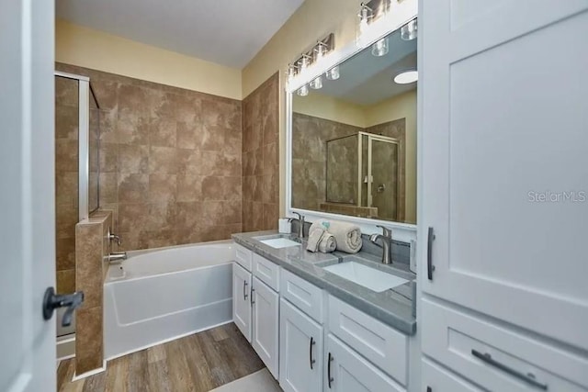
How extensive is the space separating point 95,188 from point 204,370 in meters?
1.94

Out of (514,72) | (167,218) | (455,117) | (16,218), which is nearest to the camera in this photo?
(16,218)

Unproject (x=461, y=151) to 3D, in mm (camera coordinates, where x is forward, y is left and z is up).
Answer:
(678, -449, 118)

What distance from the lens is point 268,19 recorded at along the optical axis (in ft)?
7.62

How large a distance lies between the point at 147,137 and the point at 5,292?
2.72 m

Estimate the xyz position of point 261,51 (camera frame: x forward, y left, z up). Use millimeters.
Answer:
(2820, 363, 1606)

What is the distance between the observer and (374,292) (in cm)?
100

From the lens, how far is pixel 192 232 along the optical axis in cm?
304

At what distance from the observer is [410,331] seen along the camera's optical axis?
2.60 ft

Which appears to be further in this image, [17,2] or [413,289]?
[413,289]

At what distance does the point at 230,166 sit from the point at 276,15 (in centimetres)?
172

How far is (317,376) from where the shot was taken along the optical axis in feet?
3.88

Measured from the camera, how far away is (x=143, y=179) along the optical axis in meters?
2.77

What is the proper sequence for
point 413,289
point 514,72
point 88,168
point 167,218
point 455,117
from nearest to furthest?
point 514,72, point 455,117, point 413,289, point 88,168, point 167,218

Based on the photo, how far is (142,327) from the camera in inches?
81.2

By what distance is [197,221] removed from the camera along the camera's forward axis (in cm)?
308

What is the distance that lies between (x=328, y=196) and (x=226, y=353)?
1.47 meters

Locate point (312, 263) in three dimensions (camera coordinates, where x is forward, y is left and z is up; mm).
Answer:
(1385, -103, -367)

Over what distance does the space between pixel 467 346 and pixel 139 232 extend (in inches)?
118

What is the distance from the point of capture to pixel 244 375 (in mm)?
1753

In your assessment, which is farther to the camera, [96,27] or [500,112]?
[96,27]

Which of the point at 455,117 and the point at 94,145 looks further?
the point at 94,145

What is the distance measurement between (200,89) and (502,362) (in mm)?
3398
